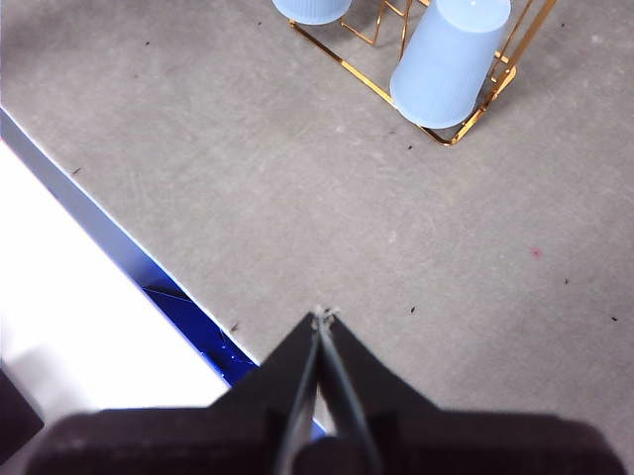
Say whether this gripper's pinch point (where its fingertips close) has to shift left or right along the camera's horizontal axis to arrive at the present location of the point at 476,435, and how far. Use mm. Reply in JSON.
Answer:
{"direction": "right", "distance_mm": 19}

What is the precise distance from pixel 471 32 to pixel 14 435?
18.35 inches

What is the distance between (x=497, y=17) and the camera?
321 millimetres

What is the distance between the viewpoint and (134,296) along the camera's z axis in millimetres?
396

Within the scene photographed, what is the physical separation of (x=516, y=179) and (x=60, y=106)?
1.518ft

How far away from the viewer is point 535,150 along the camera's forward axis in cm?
45.9

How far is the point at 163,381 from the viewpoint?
0.377 metres

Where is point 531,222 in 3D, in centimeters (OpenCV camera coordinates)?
(20.1, -1.4, 43.7)

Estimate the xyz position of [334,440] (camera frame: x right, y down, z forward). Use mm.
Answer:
(1, 32, 69)

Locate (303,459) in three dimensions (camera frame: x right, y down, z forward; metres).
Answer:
(-0.003, 0.033, 0.065)

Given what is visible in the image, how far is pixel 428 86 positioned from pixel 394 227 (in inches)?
5.14

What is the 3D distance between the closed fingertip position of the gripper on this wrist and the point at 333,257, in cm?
28.6

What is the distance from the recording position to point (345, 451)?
68 millimetres

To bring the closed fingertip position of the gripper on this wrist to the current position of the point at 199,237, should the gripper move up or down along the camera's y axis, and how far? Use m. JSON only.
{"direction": "up", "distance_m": 0.024}

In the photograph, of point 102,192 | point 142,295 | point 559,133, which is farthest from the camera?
point 559,133

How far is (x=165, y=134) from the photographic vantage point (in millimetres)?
447

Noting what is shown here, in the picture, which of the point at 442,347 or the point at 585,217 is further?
the point at 585,217

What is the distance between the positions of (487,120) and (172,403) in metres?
0.405

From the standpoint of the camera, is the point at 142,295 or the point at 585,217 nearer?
the point at 142,295

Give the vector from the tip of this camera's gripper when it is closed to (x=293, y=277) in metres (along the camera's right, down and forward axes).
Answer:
(-0.029, 0.013, 0.279)

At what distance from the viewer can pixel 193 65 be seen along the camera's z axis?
47.0 centimetres

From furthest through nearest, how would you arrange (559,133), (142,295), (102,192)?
(559,133)
(102,192)
(142,295)

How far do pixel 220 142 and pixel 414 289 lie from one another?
9.38 inches

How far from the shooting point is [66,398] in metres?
0.370

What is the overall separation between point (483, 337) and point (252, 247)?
227mm

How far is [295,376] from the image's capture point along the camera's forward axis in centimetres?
9.0

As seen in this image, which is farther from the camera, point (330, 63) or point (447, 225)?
point (330, 63)
